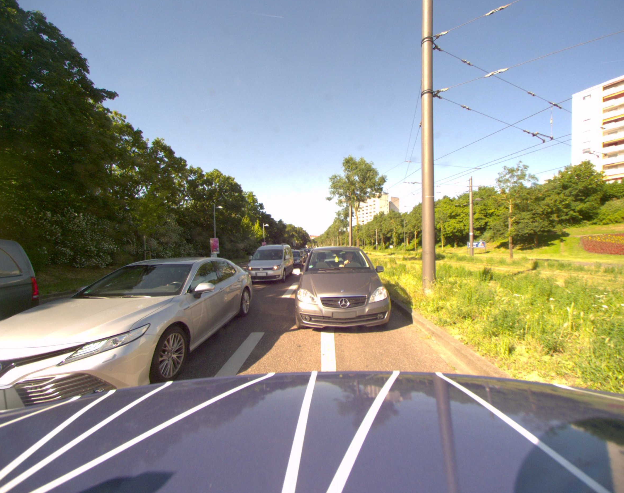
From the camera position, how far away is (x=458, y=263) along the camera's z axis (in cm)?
1932

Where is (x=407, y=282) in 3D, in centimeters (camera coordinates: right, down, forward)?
(334, 128, 846)

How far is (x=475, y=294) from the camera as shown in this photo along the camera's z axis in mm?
5752

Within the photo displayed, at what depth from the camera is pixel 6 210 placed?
12119mm

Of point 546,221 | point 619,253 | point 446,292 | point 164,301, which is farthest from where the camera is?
point 546,221

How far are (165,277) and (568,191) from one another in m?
51.4

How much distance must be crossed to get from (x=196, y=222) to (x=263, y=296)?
87.7 feet

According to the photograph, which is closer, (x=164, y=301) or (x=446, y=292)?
(x=164, y=301)

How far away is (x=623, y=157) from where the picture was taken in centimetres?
5611

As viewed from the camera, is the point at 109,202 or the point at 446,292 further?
the point at 109,202

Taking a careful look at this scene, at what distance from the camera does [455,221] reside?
154 ft

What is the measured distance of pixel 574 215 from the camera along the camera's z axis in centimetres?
3489

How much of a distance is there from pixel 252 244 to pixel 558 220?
51360mm

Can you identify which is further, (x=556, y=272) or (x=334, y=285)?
(x=556, y=272)

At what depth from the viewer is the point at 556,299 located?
5192 mm

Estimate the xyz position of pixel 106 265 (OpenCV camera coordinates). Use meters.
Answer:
(-13.24, 1.21, 15.67)

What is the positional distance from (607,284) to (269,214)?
57492 mm

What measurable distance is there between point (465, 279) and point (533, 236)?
4071cm

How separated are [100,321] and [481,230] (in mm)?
56650

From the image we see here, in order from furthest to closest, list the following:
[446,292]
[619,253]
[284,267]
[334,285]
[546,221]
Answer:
[546,221], [619,253], [284,267], [446,292], [334,285]

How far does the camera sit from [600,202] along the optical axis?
36076mm

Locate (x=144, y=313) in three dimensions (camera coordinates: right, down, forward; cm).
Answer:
(-210, 83, 303)

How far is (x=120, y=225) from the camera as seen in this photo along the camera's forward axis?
19.8m
